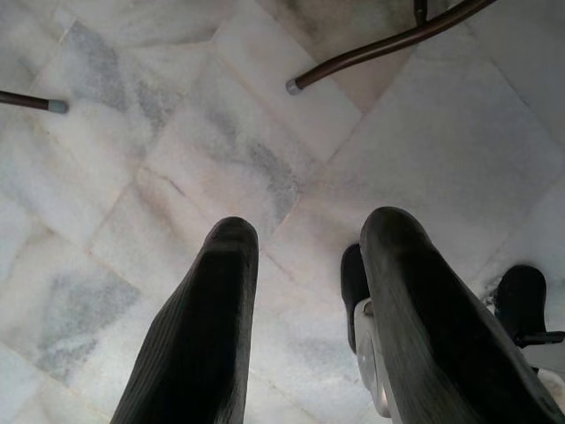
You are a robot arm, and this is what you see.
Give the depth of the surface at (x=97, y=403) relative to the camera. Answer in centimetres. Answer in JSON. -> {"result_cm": 71.5}
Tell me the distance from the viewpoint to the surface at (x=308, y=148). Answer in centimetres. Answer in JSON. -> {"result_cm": 66.6}
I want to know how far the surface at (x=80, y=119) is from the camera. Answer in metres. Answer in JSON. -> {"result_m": 0.713}
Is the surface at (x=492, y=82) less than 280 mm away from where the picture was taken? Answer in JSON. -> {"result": false}
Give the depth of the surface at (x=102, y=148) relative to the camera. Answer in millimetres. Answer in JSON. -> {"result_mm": 708}
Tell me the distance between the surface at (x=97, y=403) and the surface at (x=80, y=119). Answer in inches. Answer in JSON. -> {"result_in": 22.4}
